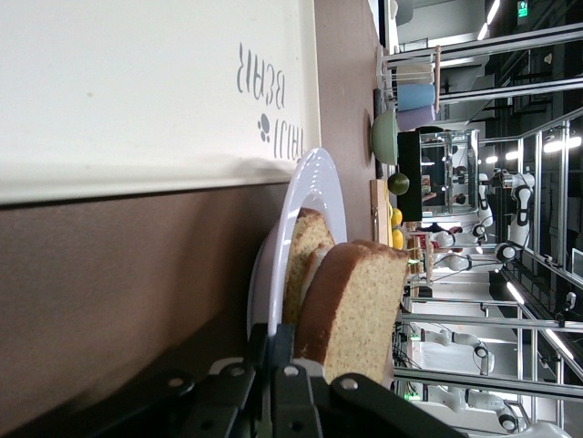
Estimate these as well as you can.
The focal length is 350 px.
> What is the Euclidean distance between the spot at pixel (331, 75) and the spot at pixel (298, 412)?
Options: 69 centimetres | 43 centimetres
43 centimetres
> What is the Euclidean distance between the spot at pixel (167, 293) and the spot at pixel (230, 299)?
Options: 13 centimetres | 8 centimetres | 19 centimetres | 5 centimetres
5 centimetres
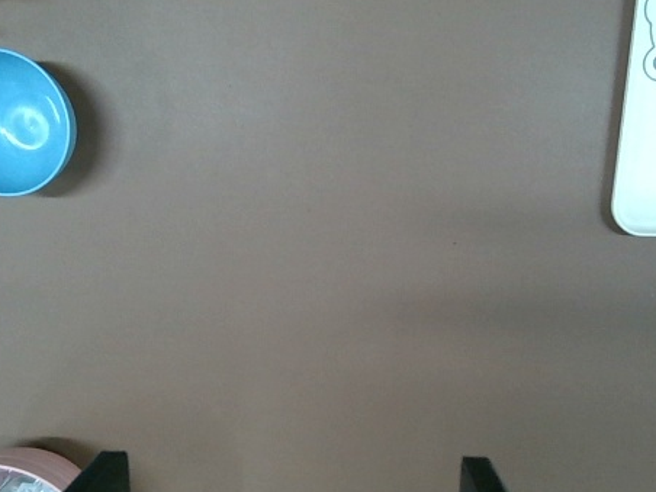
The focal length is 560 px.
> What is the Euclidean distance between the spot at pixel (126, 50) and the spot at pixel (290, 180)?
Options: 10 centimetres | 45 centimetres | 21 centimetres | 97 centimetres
21 centimetres
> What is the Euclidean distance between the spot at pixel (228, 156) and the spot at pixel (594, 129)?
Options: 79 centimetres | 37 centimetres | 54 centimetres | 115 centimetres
37 centimetres
